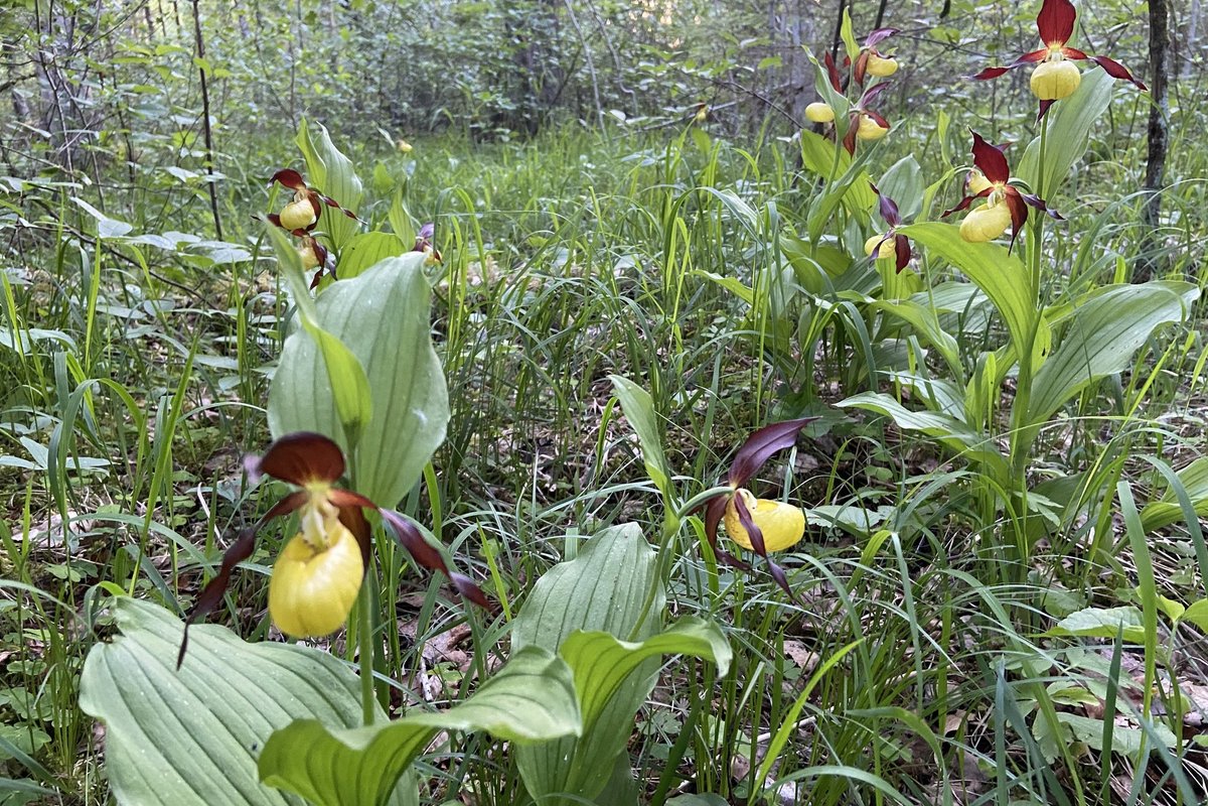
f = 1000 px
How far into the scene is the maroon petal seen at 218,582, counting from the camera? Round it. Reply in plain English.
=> I'd say 11 inches.
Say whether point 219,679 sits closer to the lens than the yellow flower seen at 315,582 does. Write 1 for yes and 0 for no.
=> 0
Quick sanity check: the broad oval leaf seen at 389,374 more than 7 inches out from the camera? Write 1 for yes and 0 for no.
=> 1
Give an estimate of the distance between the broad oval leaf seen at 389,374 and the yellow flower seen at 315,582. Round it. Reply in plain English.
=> Estimated: 3 inches.
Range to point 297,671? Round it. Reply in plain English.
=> 13 inches.
